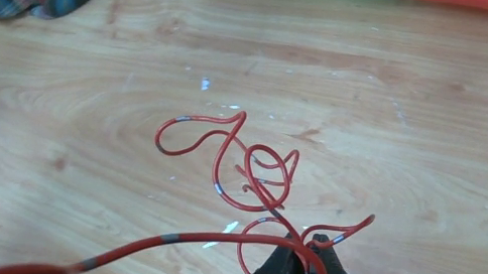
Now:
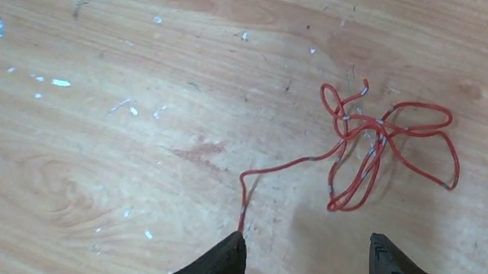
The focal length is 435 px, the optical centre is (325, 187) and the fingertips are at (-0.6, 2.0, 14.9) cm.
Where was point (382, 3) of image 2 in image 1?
[407, 50]
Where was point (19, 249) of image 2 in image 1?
[197, 199]
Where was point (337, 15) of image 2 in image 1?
[383, 58]
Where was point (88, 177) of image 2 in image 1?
[241, 154]
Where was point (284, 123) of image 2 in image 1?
[353, 114]
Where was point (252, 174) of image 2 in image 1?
[334, 143]
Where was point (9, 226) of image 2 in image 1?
[194, 186]
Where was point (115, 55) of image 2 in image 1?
[264, 90]
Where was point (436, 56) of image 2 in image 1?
[437, 72]
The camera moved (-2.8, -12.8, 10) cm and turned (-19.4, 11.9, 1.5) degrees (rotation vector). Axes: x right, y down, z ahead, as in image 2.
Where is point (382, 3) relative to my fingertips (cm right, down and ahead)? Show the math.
In image 1: (407, 50)
Lens distortion: small
Without the rotation = (407, 50) rotated by (19.4, -11.9, -1.5) degrees = (315, -136)
Disparity in y = -136 - 3 = -139 px
Pixels from centre = -136 - 187 = -323 px
Depth = (focal length * move down - pixels from centre * move ahead) / disparity = (435 * (-12.8) - (-323) * 10) / (-139) = (-5568 - (-3230)) / (-139) = -2338 / (-139) = 16.8 cm
Right of the camera = (x - centre x) * depth / focal length = (382 - 325) * 16.8 / 435 = 2.2 cm
Down from the camera = (y - centre y) * depth / focal length = (3 - 187) * 16.8 / 435 = -7.1 cm
Offset = (right, down, depth) - fingertips = (2.2, -7.1, 16.8) - (-0.6, 2.0, 14.9) = (2.8, -9.1, 1.9) cm
Would closing now pinch that exact spot? no
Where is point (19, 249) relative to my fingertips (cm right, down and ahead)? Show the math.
In image 1: (197, 199)
Lens distortion: small
Without the rotation = (197, 199) rotated by (19.4, -11.9, -1.5) degrees = (78, 46)
Disparity in y = 46 - 249 = -203 px
Pixels from centre = 46 - 187 = -141 px
Depth = (focal length * move down - pixels from centre * move ahead) / disparity = (435 * (-12.8) - (-141) * 10) / (-203) = (-5568 - (-1410)) / (-203) = -4158 / (-203) = 20.5 cm
Right of the camera ~ -14.6 cm
Down from the camera ~ 2.9 cm
Offset = (right, down, depth) - fingertips = (-14.6, 2.9, 20.5) - (-0.6, 2.0, 14.9) = (-14.0, 0.9, 5.6) cm
Would closing now pinch that exact spot? no
